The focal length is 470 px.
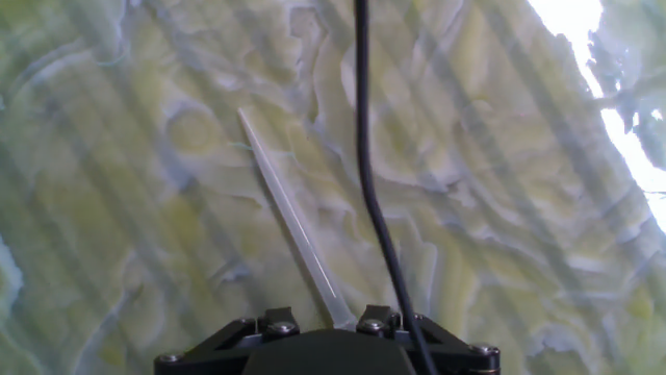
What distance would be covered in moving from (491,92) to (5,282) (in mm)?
300

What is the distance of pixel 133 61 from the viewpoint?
26.6 centimetres

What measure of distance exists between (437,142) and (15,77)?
0.796ft

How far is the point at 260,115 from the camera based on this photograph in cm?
26.9

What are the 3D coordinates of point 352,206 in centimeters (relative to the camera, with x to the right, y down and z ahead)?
(0.9, 1.4, 27.2)

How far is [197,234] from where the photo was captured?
272 millimetres

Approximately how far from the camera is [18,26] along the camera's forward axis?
0.869 feet

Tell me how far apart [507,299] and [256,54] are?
20.2cm

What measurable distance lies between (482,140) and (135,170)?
19.9 centimetres

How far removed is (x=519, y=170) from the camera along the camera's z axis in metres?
0.271

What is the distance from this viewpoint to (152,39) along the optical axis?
10.47 inches

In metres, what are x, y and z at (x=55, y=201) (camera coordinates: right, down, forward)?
(-0.160, 0.011, 0.270)

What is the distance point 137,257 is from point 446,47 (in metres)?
0.214

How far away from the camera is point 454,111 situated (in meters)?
0.269

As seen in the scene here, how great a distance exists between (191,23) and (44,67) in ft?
0.286

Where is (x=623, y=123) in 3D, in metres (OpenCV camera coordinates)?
(0.164, -0.034, 0.270)

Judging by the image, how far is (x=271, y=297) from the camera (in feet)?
0.897

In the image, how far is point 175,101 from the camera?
0.268 meters
